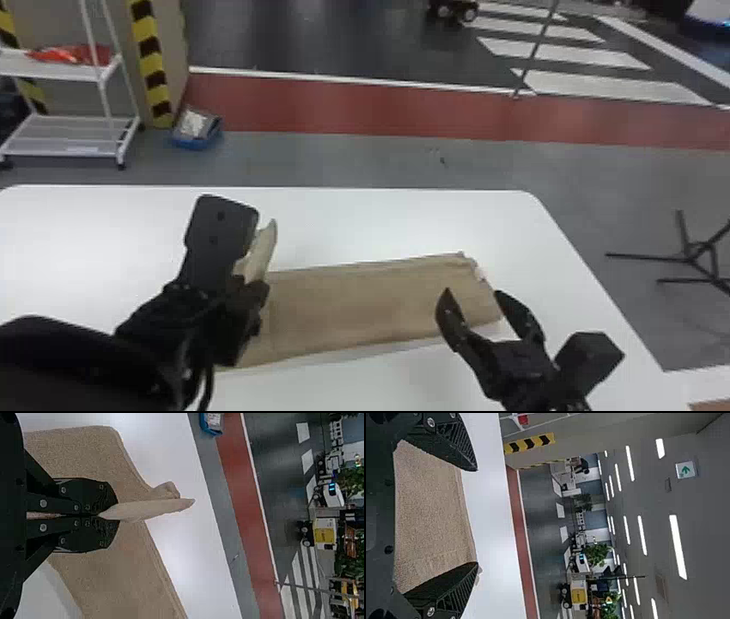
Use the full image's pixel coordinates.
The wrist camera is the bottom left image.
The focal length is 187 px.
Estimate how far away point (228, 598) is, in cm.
59.8
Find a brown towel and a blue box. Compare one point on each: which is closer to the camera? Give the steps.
Brown towel: at (120, 576), depth ≈ 33.3 cm
Blue box: at (208, 430), depth ≈ 192.1 cm
Depths: 33.3 < 192.1
Closer to the camera: brown towel
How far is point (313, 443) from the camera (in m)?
7.07
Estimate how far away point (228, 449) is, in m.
2.40
